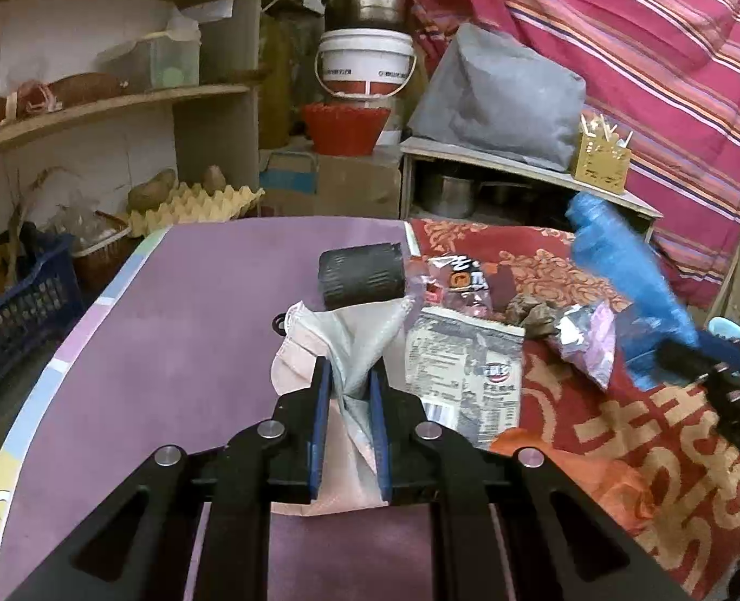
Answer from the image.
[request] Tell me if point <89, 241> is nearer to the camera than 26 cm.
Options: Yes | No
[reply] No
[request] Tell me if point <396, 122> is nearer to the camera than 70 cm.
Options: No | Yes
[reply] No
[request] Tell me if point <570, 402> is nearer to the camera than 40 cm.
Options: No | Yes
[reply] Yes
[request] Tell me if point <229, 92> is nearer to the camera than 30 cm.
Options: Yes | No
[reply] No
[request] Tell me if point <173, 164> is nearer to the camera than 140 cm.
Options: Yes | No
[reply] Yes
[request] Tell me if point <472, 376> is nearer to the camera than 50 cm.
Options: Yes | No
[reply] Yes
